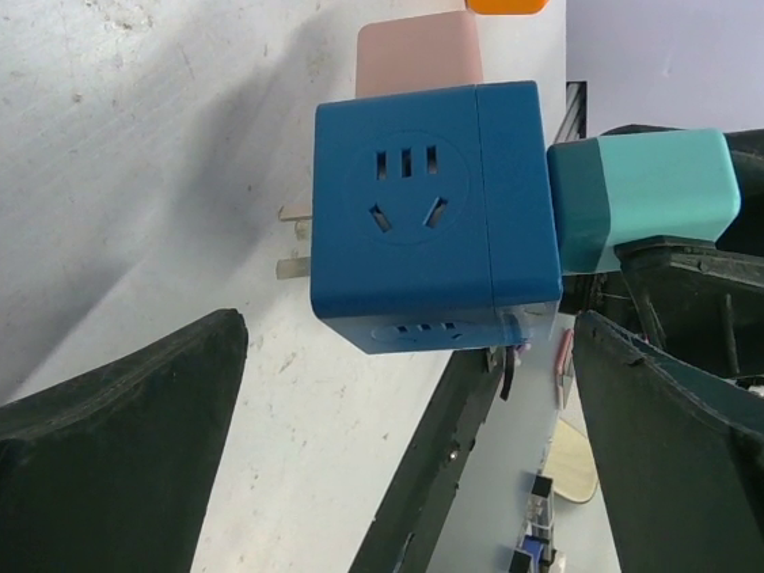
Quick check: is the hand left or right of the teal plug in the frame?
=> Left
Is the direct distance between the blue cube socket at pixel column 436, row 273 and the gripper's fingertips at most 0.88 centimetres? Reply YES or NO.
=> NO
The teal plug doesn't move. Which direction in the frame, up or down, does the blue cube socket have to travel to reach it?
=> Up
